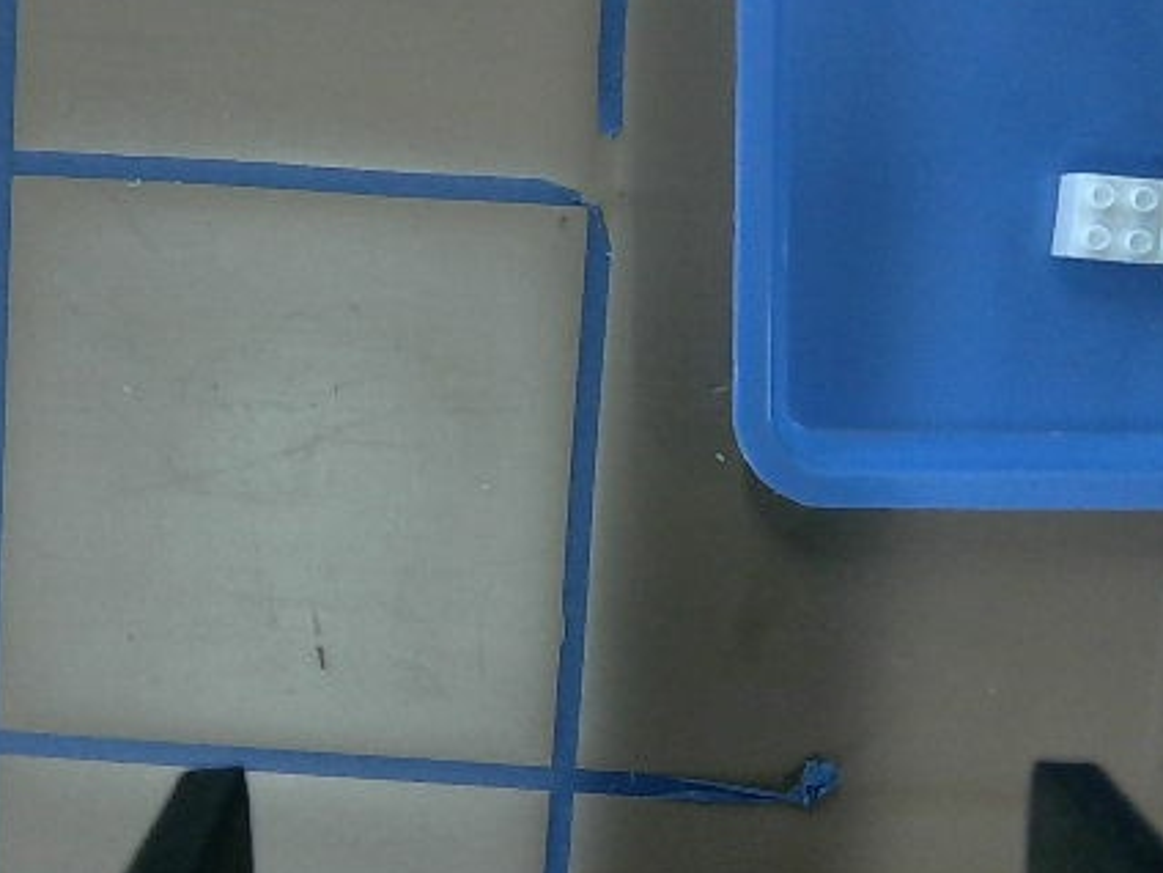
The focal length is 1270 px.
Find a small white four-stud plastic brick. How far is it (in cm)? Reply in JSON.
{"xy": [1139, 220], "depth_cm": 48.0}
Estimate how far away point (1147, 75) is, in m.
0.494
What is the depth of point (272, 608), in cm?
52.2
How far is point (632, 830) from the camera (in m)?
0.526
